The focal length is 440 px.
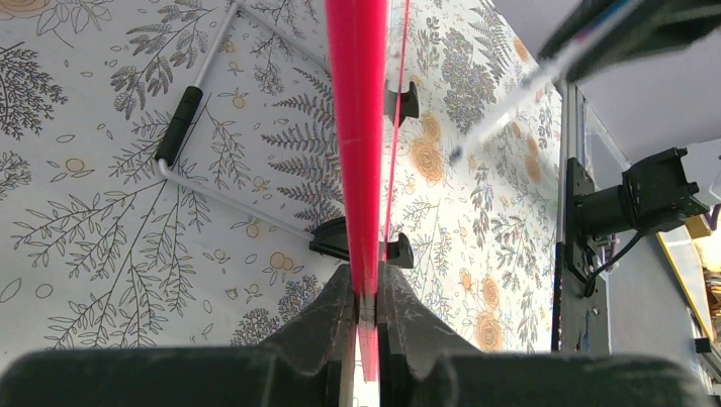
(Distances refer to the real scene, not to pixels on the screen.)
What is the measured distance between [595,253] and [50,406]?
26.03 inches

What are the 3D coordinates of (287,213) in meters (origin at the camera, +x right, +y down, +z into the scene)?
(-0.048, 0.007, 0.290)

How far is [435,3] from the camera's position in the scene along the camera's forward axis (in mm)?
522

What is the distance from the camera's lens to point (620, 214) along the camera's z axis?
550 mm

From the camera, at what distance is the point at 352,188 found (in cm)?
7.3

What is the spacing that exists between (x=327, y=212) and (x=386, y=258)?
5.5 cm

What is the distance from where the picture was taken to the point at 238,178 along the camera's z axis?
275mm

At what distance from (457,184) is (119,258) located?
309 mm

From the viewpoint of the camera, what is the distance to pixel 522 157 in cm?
55.1

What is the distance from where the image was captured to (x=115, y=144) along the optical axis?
0.234 metres

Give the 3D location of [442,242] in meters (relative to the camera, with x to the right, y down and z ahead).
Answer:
(0.074, 0.036, 0.389)

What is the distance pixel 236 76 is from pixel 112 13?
75mm

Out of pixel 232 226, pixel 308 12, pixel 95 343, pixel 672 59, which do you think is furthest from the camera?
pixel 672 59

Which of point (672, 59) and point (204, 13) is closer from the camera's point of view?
point (204, 13)

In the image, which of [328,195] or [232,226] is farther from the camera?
[328,195]

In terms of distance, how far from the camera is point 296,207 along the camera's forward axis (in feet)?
0.972

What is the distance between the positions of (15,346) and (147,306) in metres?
0.052

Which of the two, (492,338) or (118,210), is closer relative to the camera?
(118,210)

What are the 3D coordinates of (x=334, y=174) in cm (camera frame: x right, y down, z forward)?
(-1.9, -2.2, 32.9)

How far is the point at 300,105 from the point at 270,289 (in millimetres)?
141

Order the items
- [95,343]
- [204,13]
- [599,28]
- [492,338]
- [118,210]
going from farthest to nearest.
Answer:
[492,338] → [204,13] → [118,210] → [95,343] → [599,28]

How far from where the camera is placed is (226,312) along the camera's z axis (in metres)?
0.242

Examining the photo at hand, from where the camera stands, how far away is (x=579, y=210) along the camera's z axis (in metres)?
0.589
